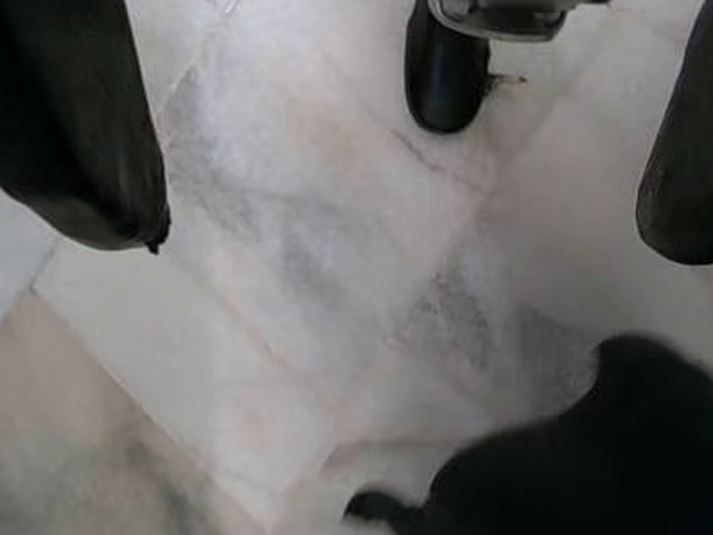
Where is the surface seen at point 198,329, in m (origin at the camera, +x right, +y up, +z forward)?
(-0.136, -0.054, 0.625)

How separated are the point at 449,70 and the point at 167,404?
0.367 meters

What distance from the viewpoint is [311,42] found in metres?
0.610

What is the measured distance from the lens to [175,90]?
0.615 m

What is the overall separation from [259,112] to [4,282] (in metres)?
0.264

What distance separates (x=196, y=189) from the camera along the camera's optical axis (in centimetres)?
62.0

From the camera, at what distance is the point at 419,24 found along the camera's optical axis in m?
0.559

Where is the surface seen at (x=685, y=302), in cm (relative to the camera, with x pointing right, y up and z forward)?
(28.4, -3.0, 60.5)

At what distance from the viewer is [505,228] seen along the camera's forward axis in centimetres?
61.1

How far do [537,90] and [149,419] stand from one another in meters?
0.437

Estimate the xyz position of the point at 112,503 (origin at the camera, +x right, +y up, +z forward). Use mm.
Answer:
(-217, -210, 632)

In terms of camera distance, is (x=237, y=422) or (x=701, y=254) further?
(x=237, y=422)

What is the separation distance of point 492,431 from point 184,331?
283mm

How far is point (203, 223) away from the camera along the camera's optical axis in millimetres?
621

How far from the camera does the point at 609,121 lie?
1.978ft

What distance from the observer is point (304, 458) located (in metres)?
0.625

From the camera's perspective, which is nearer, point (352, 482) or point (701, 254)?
point (701, 254)

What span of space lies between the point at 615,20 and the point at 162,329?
0.464 meters

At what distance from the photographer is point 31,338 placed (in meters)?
0.629

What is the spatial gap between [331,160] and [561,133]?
19.5cm

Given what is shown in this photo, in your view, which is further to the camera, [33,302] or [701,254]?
[33,302]
